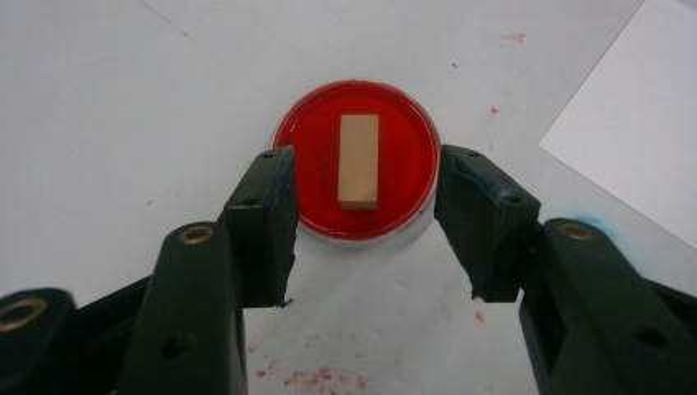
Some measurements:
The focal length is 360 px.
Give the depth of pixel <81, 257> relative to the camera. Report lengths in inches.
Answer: 7.0 inches
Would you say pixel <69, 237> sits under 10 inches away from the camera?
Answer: yes
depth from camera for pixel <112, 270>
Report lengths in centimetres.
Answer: 17.5 centimetres
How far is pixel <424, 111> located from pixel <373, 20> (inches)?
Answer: 2.6 inches
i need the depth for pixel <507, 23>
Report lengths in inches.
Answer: 7.4 inches
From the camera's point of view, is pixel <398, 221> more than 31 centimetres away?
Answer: no
